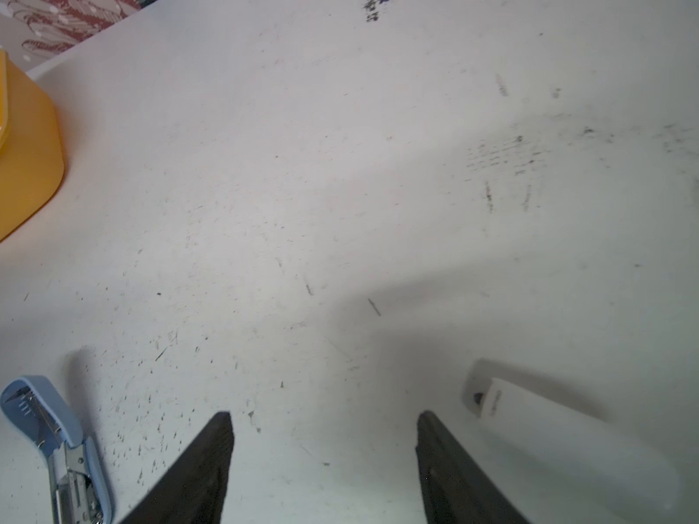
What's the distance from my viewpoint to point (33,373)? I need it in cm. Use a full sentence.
The distance from the camera to point (33,373) is 23.0 centimeters.
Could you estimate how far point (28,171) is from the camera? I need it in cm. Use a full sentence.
Relative to the camera, point (28,171) sits at a depth of 27.5 centimeters.
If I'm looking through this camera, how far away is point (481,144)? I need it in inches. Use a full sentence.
Point (481,144) is at a depth of 8.1 inches.
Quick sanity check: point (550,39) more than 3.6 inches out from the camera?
Yes.
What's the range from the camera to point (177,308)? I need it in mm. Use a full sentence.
Along the camera's viewing axis, point (177,308) is 218 millimeters out.
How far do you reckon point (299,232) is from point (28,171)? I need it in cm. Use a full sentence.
From point (299,232) to point (28,171) it is 30.9 centimeters.
